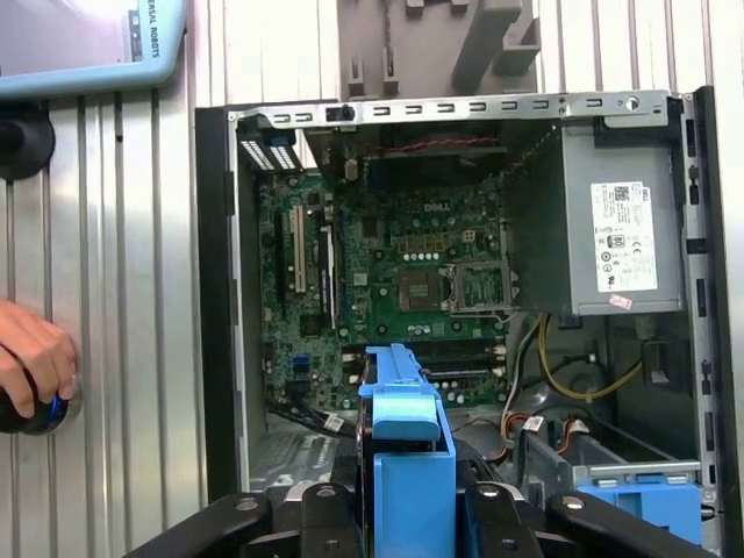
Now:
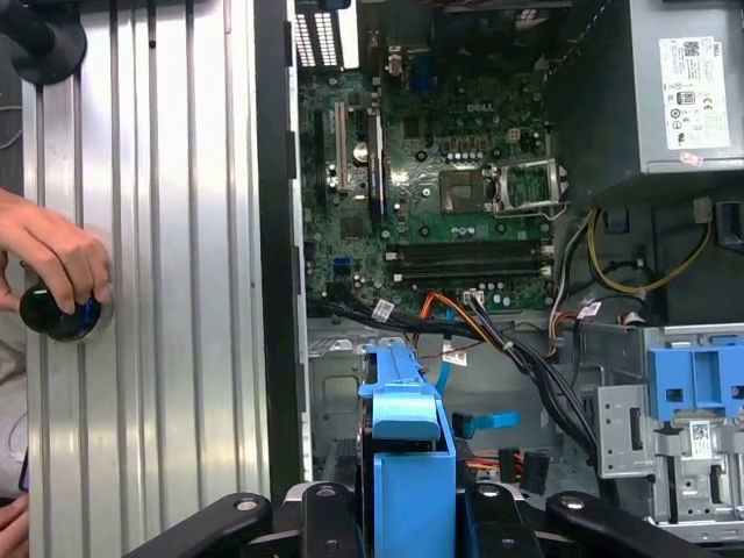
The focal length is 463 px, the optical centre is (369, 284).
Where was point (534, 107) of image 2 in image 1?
[489, 206]
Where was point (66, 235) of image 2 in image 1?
[32, 338]
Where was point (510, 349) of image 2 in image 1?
hidden
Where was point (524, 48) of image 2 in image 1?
[472, 166]
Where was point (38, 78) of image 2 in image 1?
[9, 173]
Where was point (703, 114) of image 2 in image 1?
[632, 257]
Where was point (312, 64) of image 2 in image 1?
[270, 167]
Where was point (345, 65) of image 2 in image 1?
[305, 166]
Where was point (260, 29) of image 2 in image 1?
[203, 181]
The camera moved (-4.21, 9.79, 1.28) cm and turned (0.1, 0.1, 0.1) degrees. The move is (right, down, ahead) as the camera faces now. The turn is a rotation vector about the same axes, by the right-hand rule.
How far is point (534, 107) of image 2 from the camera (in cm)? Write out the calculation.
Match in image 1: (489, 206)
Lens distortion: small
With the camera's turn undone = (489, 206) rotated by (-0.1, -0.1, -0.1) degrees = (488, 207)
Parallax in y = 207 − 107 = 100 px
Pixels from centre = 207 − 284 = -77 px
Depth = (focal length × move down − pixels from centre × move ahead) / parallax = (463 × 9.79 − (-77) × 1.28) / 100 = (4532.77 − (-98.56)) / 100 = 4631.33 / 100 = 46.3 cm
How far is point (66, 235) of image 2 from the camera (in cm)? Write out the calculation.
Match in image 1: (32, 338)
Lens distortion: small
With the camera's turn undone = (32, 338) rotated by (-0.1, -0.1, -0.1) degrees = (31, 339)
Parallax in y = 339 − 235 = 104 px
Pixels from centre = 339 − 284 = 55 px
Depth = (focal length × move down − pixels from centre × move ahead) / parallax = (463 × 9.79 − 55 × 1.28) / 104 = (4532.77 − 70.4) / 104 = 4462.37 / 104 = 42.9 cm
